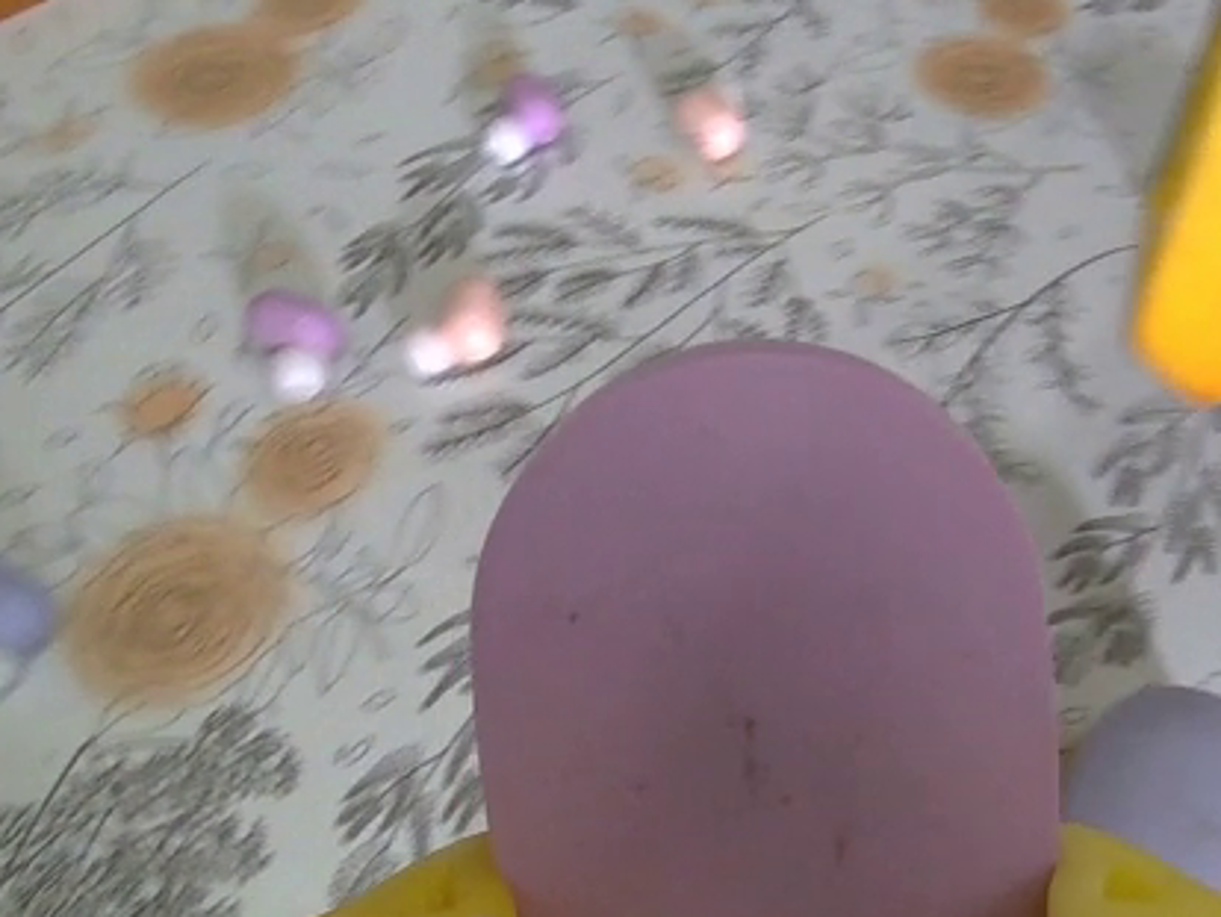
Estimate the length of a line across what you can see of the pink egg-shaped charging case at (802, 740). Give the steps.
Physical size ~ 3.9 cm
Endpoints: (483, 771), (1053, 716)
Size in the image = sqrt((1053 - 483)**2 + (771 - 716)**2) = 573 px
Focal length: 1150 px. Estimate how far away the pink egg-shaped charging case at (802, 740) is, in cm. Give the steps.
Distance = focal length * physical size / size in the image = 1150 * 3.9 / 573 = 7.8 cm
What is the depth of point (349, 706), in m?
0.217
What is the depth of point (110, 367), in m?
0.259
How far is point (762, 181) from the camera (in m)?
0.310
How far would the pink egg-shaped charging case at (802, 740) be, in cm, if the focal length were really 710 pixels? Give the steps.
Distance = focal length * physical size / size in the image = 710 * 3.9 / 573 = 4.8 cm
